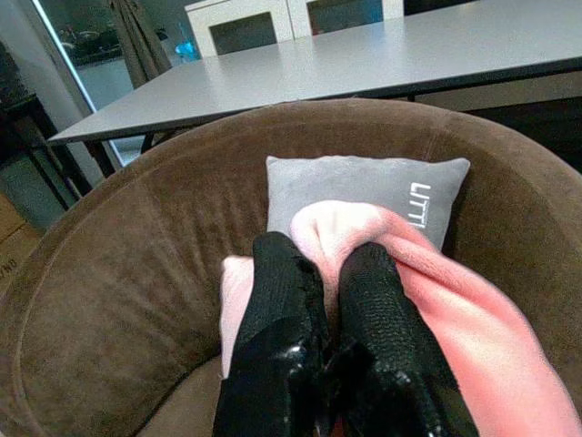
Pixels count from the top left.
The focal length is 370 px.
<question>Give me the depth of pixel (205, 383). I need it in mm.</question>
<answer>638</answer>
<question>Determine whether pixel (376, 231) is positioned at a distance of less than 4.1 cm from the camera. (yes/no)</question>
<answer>no</answer>
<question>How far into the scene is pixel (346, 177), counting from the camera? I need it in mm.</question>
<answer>477</answer>
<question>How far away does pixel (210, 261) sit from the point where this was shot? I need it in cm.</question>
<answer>63</answer>
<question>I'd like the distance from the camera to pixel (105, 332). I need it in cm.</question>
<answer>56</answer>
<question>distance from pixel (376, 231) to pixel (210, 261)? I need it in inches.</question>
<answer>22</answer>
